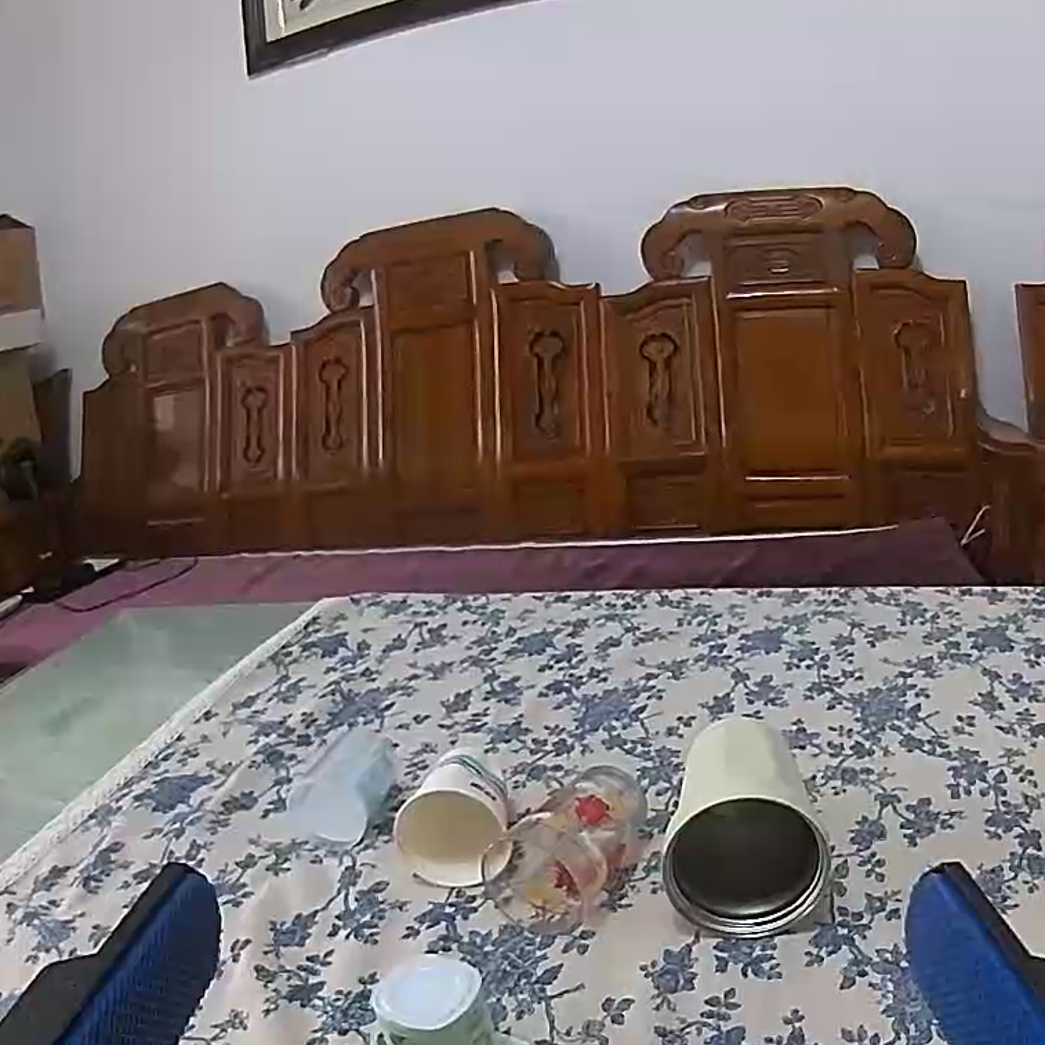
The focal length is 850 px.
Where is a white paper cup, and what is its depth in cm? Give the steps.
Pixel: (456, 813)
Edges: (411, 796), (498, 839)
Apparent span = sqrt((498 - 411)^2 + (839 - 796)^2) = 97 px
Real span ≈ 5.9 cm
Distance from the camera = focal length * real span / apparent span = 850 * 5.9 / 97 = 51.7 cm
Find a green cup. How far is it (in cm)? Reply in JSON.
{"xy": [432, 1019], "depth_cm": 33.7}
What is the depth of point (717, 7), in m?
1.321
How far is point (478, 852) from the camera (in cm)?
51.3
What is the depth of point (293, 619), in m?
1.033
